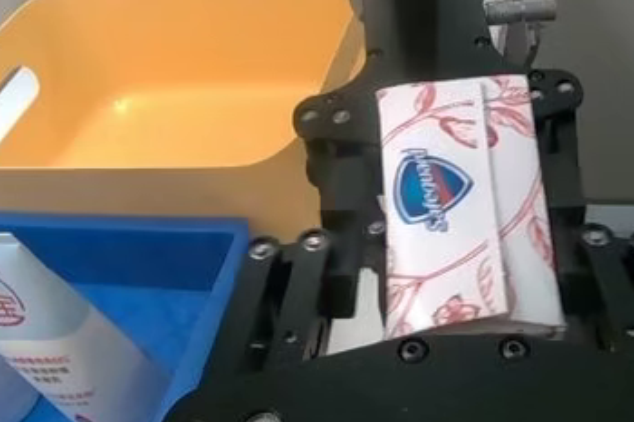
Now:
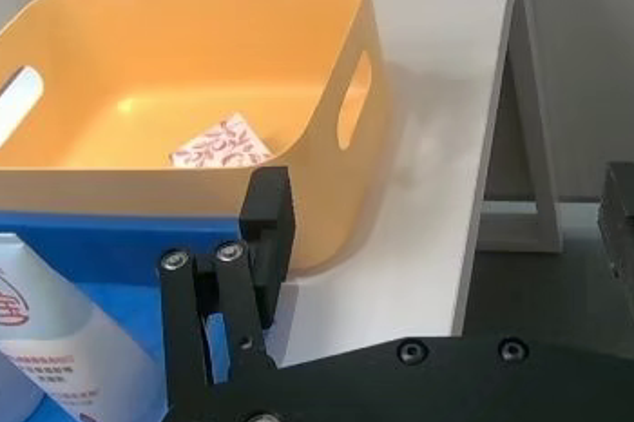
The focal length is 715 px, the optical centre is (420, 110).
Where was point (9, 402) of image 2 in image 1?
[5, 403]
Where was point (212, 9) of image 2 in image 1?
[210, 10]
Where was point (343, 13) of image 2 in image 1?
[340, 13]
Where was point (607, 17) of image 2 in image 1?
[605, 18]
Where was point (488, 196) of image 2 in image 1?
hidden
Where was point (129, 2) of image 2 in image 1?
[126, 2]
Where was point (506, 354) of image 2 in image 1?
on the gripper
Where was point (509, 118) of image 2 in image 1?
hidden
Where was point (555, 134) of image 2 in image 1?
hidden
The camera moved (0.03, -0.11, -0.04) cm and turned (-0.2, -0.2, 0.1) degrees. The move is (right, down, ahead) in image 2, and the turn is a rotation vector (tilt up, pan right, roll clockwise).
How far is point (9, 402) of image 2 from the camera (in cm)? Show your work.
Match in image 1: (5, 403)
Lens distortion: too large to triangulate
Estimated depth ≈ 41.9 cm
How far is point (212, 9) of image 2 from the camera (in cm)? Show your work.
Match in image 1: (210, 10)
Lens distortion: small
Without the rotation = (210, 10) rotated by (0.2, 0.2, -0.1) degrees = (212, 8)
Disparity in y = 8 - 9 = -1 px, too small to triangulate
Estimated depth ≈ 55.2 cm
